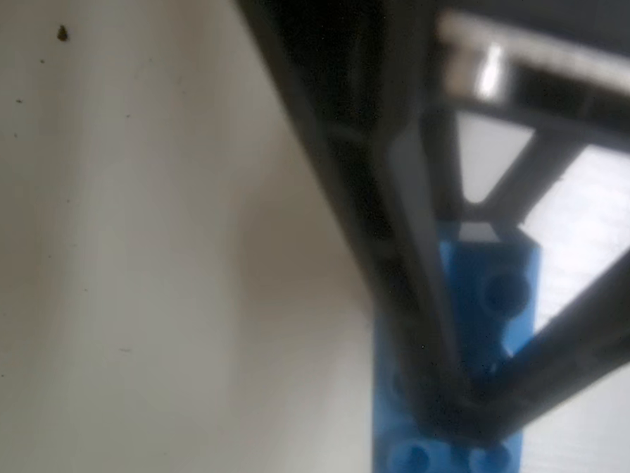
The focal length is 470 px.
What's the range from the camera to the surface at (93, 17) in millimetres?
about 156 mm

What's the z-distance of the surface at (211, 393) from the camera in millimetres?
about 175 mm

Work out how far the surface at (7, 302) is from the camera's viewpoint. I need it in millimetres.
about 177 mm

What's the camera's distance to the surface at (63, 426) in millimetres?
about 184 mm

If I drew a straight line from the surface at (63, 426) to the surface at (7, 302), how long would it be in millimetres?
about 43 mm

Does the surface at (185, 332) sit beyond the 400 mm mark from the camera?
no

